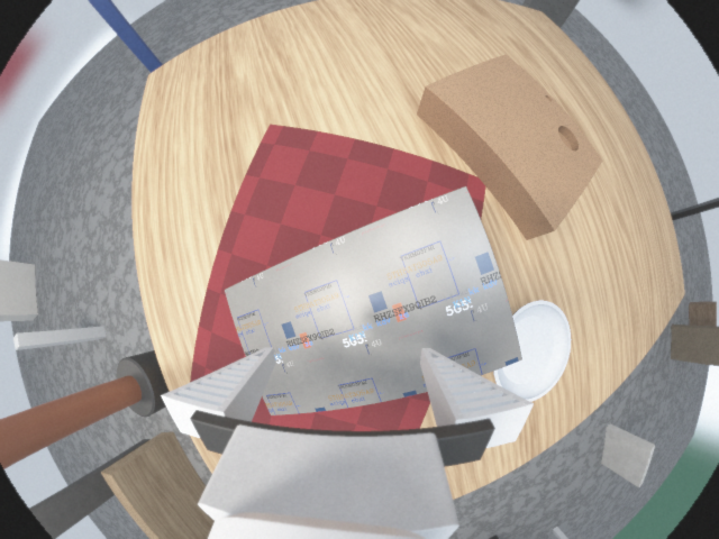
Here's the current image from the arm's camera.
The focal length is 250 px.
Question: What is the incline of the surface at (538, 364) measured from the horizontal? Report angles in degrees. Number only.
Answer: 0

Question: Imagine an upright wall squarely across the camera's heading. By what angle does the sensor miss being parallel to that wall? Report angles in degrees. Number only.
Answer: 85

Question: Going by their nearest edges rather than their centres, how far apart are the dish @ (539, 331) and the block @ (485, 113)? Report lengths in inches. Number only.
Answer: 2.9

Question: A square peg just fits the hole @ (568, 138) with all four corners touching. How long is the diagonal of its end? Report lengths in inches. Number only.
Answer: 1.5

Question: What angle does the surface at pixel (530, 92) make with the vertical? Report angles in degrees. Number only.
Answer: 90

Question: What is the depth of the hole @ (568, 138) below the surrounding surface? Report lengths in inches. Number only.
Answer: 0.6

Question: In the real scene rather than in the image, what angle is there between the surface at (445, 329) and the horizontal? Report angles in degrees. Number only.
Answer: 17

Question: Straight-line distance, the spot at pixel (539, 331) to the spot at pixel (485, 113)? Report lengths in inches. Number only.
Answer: 10.3

